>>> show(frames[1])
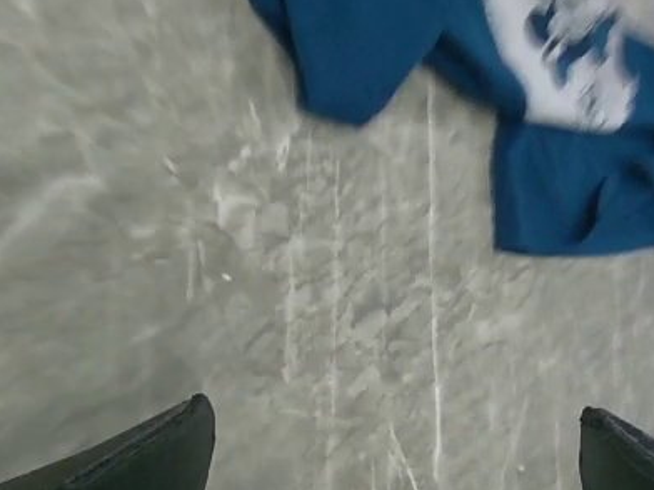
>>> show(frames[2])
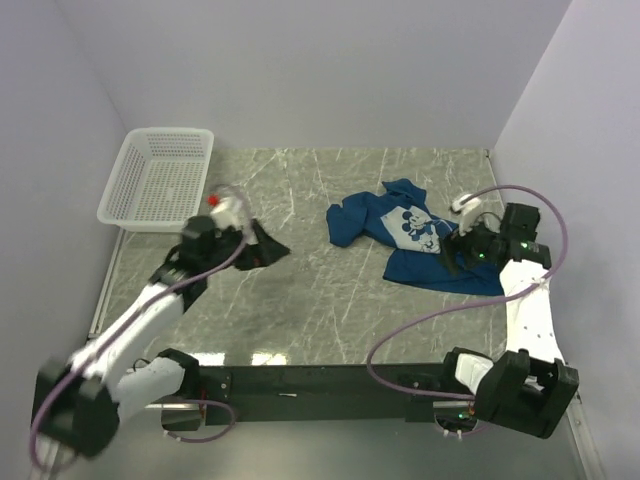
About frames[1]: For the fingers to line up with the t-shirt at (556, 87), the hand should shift 0.100 meters to the right.
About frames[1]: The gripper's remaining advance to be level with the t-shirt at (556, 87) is 0.363 meters.
